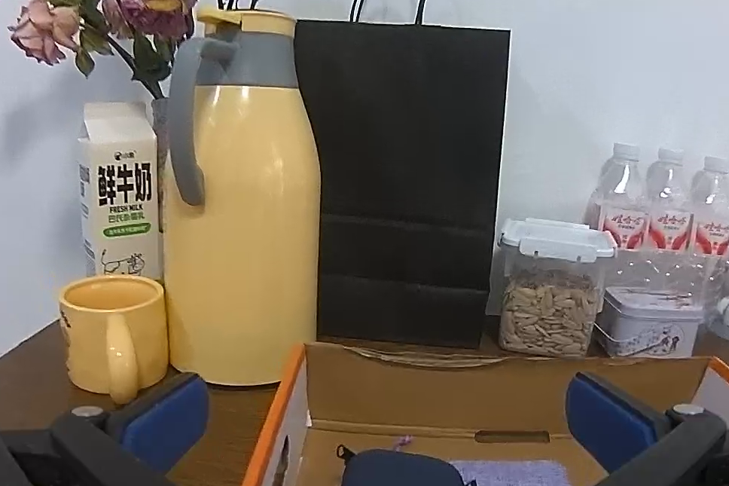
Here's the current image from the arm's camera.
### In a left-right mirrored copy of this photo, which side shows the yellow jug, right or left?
right

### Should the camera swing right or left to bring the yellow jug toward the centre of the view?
left

